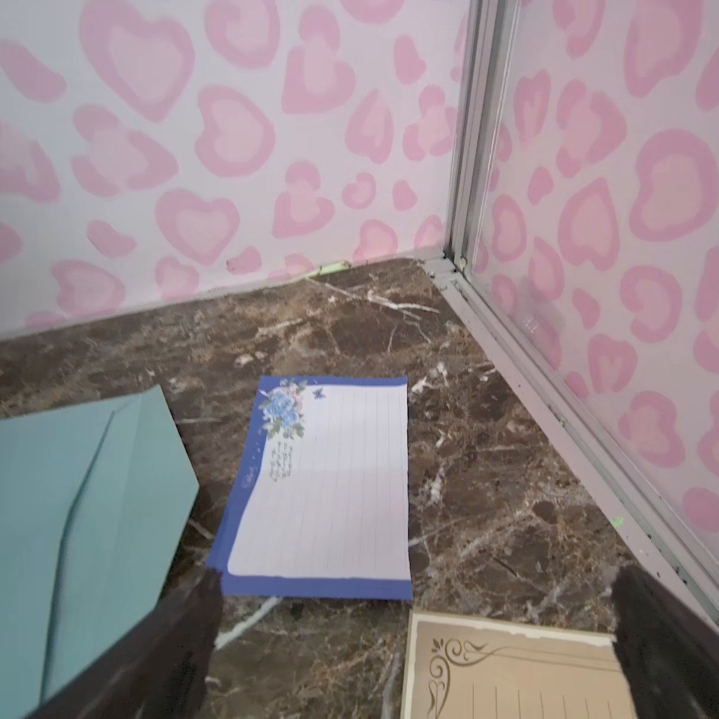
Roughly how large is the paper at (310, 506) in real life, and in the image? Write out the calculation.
Real span ≈ 16.2 cm
Edges: (309, 596), (312, 377)
Span in the image = √((312 − 309)² + (596 − 377)²) = 219 px
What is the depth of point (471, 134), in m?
0.456
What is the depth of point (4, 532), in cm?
24.8
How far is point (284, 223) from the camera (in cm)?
45.3
